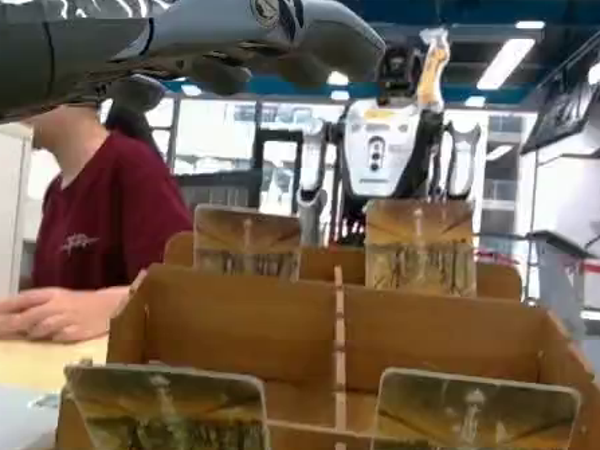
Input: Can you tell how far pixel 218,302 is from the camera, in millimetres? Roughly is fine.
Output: 283 mm
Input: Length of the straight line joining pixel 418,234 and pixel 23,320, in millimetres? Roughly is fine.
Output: 482 mm
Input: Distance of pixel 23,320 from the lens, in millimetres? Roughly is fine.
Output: 604 mm
